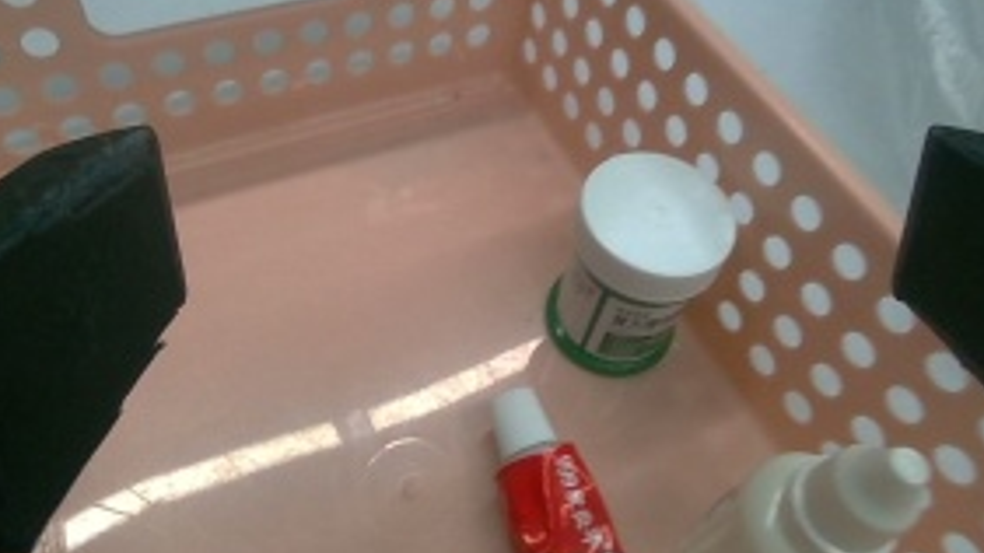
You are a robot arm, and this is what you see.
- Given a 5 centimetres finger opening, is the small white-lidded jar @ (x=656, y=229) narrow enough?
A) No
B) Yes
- B
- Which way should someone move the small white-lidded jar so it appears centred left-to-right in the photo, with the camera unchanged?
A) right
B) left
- B
